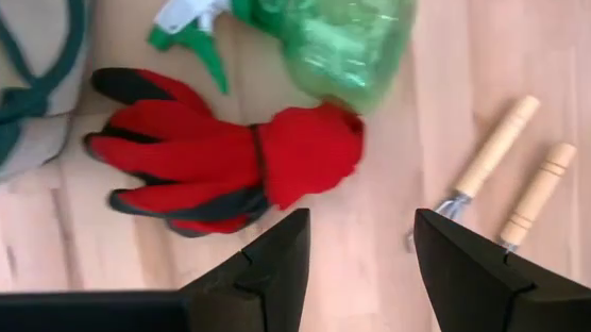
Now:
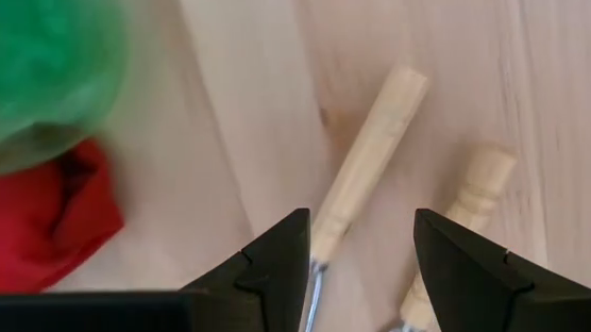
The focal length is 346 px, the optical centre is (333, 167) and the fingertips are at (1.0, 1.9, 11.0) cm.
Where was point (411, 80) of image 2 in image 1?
[533, 102]
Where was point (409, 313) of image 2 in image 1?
[509, 233]
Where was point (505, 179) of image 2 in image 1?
[570, 157]
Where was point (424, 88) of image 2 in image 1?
[537, 107]
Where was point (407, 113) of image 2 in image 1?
[528, 118]
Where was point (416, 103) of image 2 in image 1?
[532, 114]
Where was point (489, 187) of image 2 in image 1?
[560, 162]
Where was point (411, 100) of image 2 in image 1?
[531, 112]
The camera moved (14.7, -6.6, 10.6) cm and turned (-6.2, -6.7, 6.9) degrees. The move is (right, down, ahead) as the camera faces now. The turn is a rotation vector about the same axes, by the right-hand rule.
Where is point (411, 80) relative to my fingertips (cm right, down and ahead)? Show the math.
Match in image 1: (533, 102)
Lens distortion: small
With the camera's turn undone = (533, 102) rotated by (6.2, 6.7, -6.9) degrees = (586, 26)
Disparity in x = 586 − 411 = 175 px
Pixels from centre = 586 − 333 = 253 px
Depth = (focal length × move right − pixels from centre × move ahead) / disparity = (346 × 14.7 − 253 × 10.6) / 175 = (5086.2 − 2681.8) / 175 = 2404.4 / 175 = 13.7 cm
Right of the camera = (x − centre x) × depth / focal length = (411 − 333) × 13.7 / 346 = 3.1 cm
Down from the camera = (y − centre y) × depth / focal length = (80 − 167) × 13.7 / 346 = -3.4 cm
Offset = (right, down, depth) − fingertips = (3.1, -3.4, 13.7) − (1.0, 1.9, 11.0) = (2.1, -5.3, 2.7) cm
Between the fingers? no
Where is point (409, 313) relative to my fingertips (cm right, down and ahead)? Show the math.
Match in image 1: (509, 233)
Lens distortion: small
With the camera's turn undone = (509, 233) rotated by (6.2, 6.7, -6.9) degrees = (566, 173)
Disparity in x = 566 − 409 = 157 px
Pixels from centre = 566 − 333 = 233 px
Depth = (focal length × move right − pixels from centre × move ahead) / disparity = (346 × 14.7 − 233 × 10.6) / 157 = (5086.2 − 2469.8) / 157 = 2616.4 / 157 = 16.7 cm
Right of the camera = (x − centre x) × depth / focal length = (409 − 333) × 16.7 / 346 = 3.7 cm
Down from the camera = (y − centre y) × depth / focal length = (313 − 167) × 16.7 / 346 = 7.0 cm
Offset = (right, down, depth) − fingertips = (3.7, 7.0, 16.7) − (1.0, 1.9, 11.0) = (2.7, 5.1, 5.7) cm
Between the fingers? no
